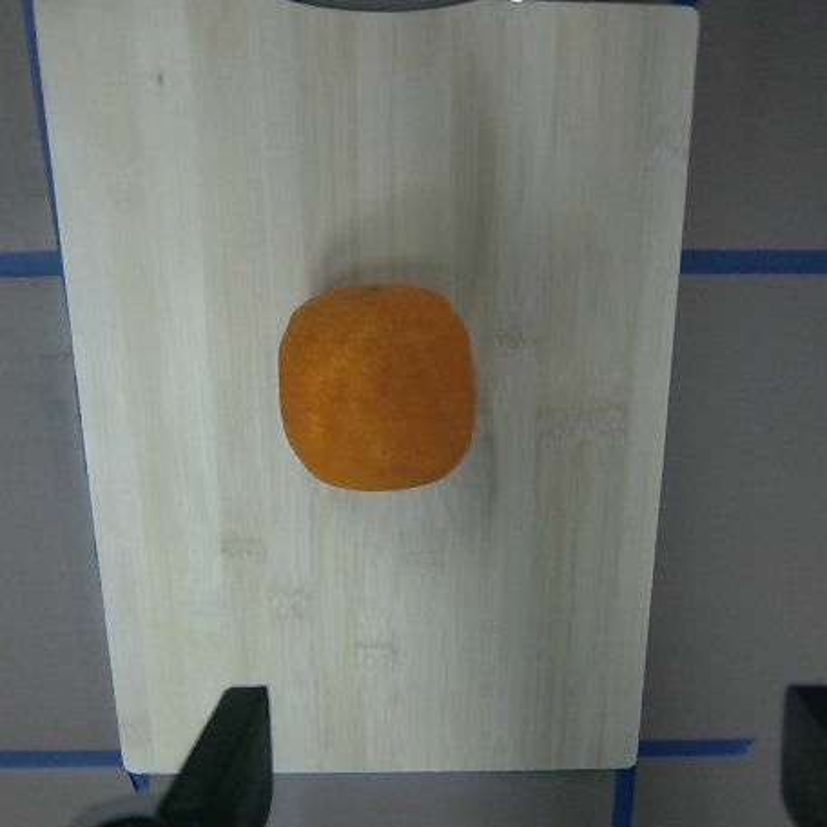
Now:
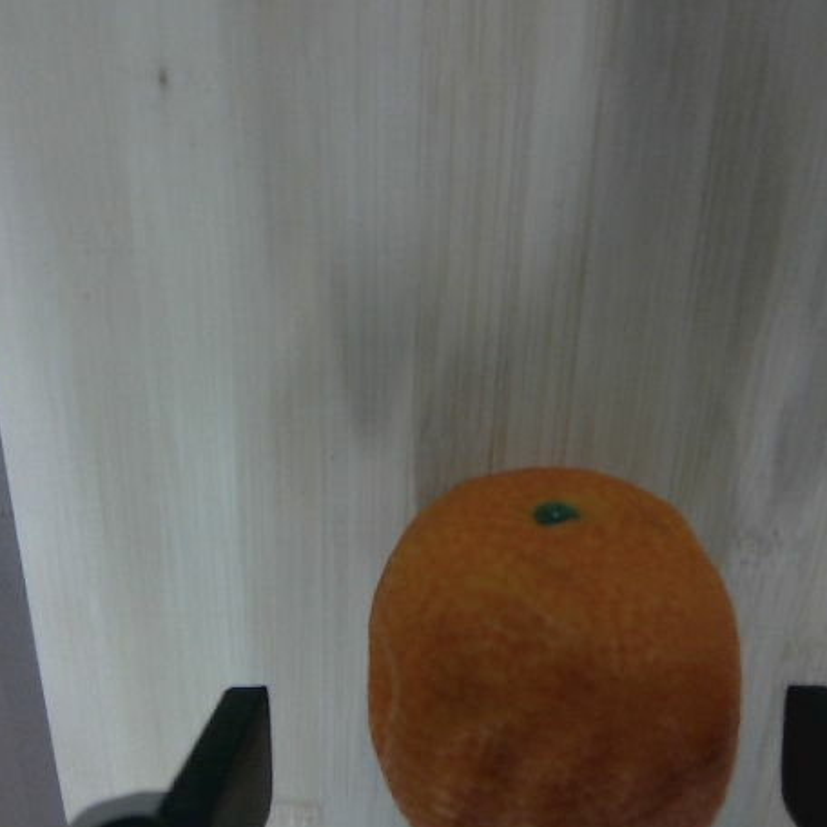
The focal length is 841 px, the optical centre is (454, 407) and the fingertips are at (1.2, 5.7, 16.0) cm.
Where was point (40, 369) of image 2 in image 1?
[92, 249]
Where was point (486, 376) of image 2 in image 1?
[345, 241]
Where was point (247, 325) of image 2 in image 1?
[208, 217]
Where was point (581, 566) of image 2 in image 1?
[379, 301]
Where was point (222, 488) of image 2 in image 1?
[196, 318]
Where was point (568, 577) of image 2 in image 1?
[372, 305]
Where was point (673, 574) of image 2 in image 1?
[430, 311]
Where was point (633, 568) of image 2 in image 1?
[407, 305]
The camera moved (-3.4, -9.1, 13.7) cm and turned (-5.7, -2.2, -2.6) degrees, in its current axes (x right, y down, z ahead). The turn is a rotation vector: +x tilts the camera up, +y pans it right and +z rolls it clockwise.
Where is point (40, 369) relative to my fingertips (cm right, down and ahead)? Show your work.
In image 1: (92, 249)
Lens distortion: small
With the camera's turn undone = (92, 249) rotated by (5.7, 2.2, 2.6) degrees = (131, 148)
Shift in y = 148 − 369 = -221 px
Pixels from centre = 148 − 407 = -259 px
Depth = (focal length × move down − pixels from centre × move ahead) / shift = (841 × (-9.1) − (-259) × 13.7) / (-221) = (-7653.1 − (-3548.3)) / (-221) = -4104.8 / (-221) = 18.6 cm
Right of the camera = (x − centre x) × depth / focal length = (40 − 454) × 18.6 / 841 = -9.2 cm
Down from the camera = (y − centre y) × depth / focal length = (369 − 407) × 18.6 / 841 = -0.8 cm
Offset = (right, down, depth) − fingertips = (-9.2, -0.8, 18.6) − (1.2, 5.7, 16.0) = (-10.4, -6.5, 2.6) cm
Would closing now pinch that exact spot? no
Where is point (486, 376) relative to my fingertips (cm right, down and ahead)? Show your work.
In image 1: (345, 241)
Lens distortion: small
With the camera's turn undone = (345, 241) rotated by (5.7, 2.2, 2.6) degrees = (385, 149)
Shift in y = 149 − 376 = -227 px
Pixels from centre = 149 − 407 = -258 px
Depth = (focal length × move down − pixels from centre × move ahead) / shift = (841 × (-9.1) − (-258) × 13.7) / (-227) = (-7653.1 − (-3534.6)) / (-227) = -4118.5 / (-227) = 18.1 cm
Right of the camera = (x − centre x) × depth / focal length = (486 − 454) × 18.1 / 841 = 0.7 cm
Down from the camera = (y − centre y) × depth / focal length = (376 − 407) × 18.1 / 841 = -0.7 cm
Offset = (right, down, depth) − fingertips = (0.7, -0.7, 18.1) − (1.2, 5.7, 16.0) = (-0.5, -6.4, 2.1) cm
Would closing now pinch that exact spot? no
